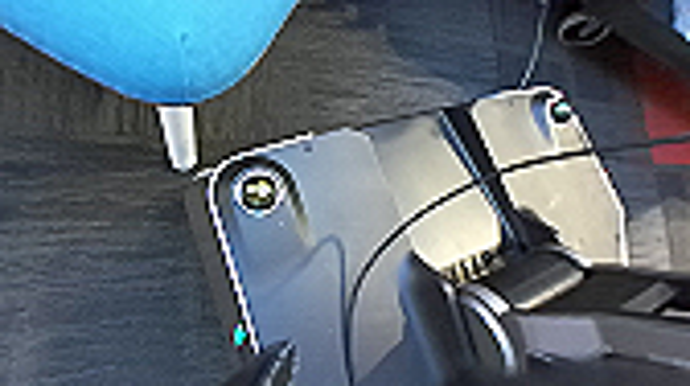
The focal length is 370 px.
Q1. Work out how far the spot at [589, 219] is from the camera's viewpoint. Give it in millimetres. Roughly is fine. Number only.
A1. 602

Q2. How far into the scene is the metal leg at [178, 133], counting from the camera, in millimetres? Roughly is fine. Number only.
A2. 542

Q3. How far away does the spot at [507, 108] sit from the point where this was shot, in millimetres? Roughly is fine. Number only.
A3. 606

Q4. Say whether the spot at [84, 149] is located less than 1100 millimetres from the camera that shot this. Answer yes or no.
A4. yes

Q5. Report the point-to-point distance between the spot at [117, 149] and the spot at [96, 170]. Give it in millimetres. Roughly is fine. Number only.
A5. 46

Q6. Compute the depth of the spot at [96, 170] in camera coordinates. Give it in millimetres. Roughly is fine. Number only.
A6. 593

